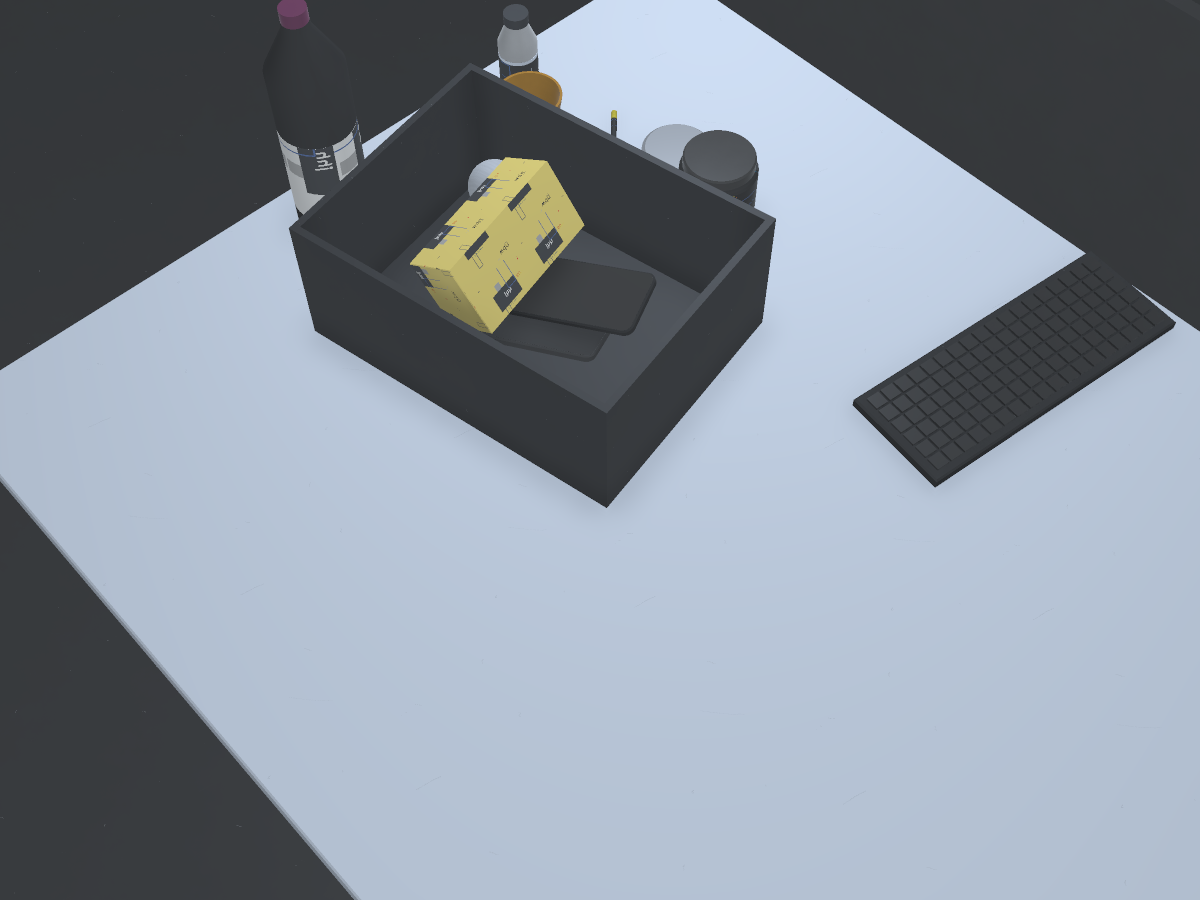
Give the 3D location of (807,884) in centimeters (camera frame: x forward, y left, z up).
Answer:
(137.1, -18.5, -38.7)

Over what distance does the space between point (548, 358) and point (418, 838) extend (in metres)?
0.552

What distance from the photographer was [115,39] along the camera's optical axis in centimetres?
321.2

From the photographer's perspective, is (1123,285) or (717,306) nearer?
(717,306)

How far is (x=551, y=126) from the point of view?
169.2 centimetres

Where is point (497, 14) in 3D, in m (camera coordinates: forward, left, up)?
(3.250, 0.216, 0.918)

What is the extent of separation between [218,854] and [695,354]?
1.157 meters

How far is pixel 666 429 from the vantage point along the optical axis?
5.338ft

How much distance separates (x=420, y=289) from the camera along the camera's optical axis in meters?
1.749

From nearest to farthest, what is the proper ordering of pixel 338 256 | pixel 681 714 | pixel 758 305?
1. pixel 681 714
2. pixel 338 256
3. pixel 758 305

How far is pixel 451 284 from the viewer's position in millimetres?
1510

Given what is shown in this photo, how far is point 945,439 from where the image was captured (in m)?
1.616

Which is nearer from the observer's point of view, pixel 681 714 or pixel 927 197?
pixel 681 714

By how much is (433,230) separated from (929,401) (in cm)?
60.3

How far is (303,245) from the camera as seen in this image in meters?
1.587

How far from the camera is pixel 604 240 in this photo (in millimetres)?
1785

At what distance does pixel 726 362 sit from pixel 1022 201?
488mm
